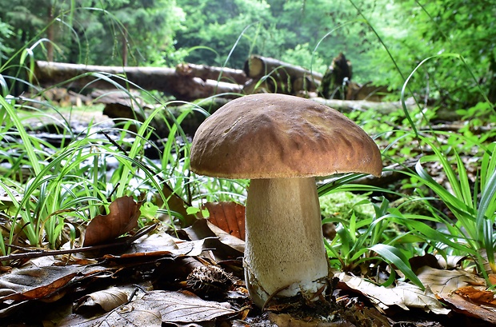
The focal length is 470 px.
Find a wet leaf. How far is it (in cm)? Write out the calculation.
Pixel: (395, 295)
Edges: (340, 281), (449, 310)
Size in the image = √((449 − 340)² + (310 − 281)²) = 113 px
Real size ≈ 7.8 cm
Distance from the camera = focal length × real size / size in the image = 470 × 7.8 / 113 = 32.4 cm
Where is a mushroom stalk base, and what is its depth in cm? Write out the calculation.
Pixel: (284, 240)
Edges: (284, 179), (284, 296)
Size in the image = 296 − 179 = 117 px
Real size ≈ 7.7 cm
Distance from the camera = focal length × real size / size in the image = 470 × 7.7 / 117 = 30.9 cm
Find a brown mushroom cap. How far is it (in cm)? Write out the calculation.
Pixel: (282, 140)
Edges: (194, 138), (376, 145)
Size in the image = √((376 − 194)² + (145 − 138)²) = 182 px
Real size ≈ 10.6 cm
Distance from the camera = focal length × real size / size in the image = 470 × 10.6 / 182 = 27.4 cm
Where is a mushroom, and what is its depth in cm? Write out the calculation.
Pixel: (282, 181)
Edges: (277, 95), (290, 295)
Size in the image = √((290 − 277)² + (295 − 95)²) = 200 px
Real size ≈ 12.4 cm
Distance from the camera = focal length × real size / size in the image = 470 × 12.4 / 200 = 29.1 cm
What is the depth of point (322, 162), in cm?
26.3
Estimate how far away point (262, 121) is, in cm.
27.2
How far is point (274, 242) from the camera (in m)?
0.308
